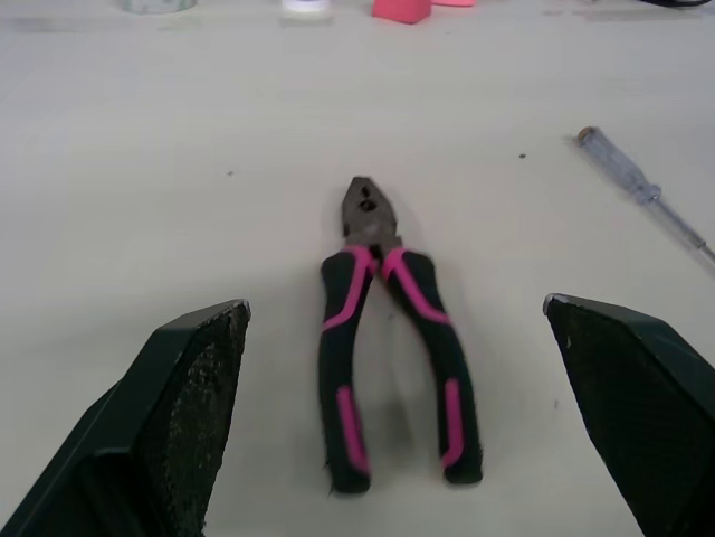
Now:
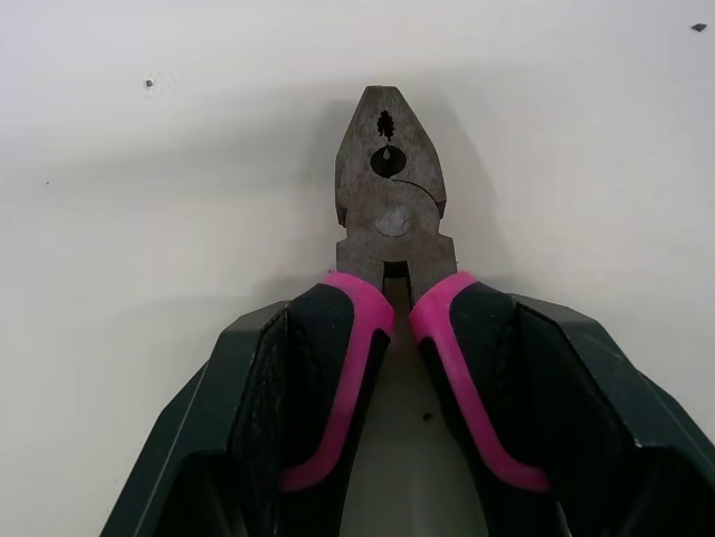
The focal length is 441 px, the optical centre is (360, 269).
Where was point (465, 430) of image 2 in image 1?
[396, 281]
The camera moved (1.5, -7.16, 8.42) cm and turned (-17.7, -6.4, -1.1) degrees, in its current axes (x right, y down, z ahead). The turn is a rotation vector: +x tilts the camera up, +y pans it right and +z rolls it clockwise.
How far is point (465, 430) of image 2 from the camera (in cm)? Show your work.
Same point in image 1: (396, 281)
Lens distortion: small
With the camera's turn undone = (396, 281) rotated by (17.7, 6.4, 1.1) degrees = (450, 142)
Disparity in y = 142 - 430 = -288 px
Pixels from centre = 142 - 269 = -127 px
Depth = (focal length * move down - pixels from centre * move ahead) / disparity = (441 * (-7.16) - (-127) * 8.42) / (-288) = (-3157.56 - (-1069.34)) / (-288) = -2088.22 / (-288) = 7.3 cm
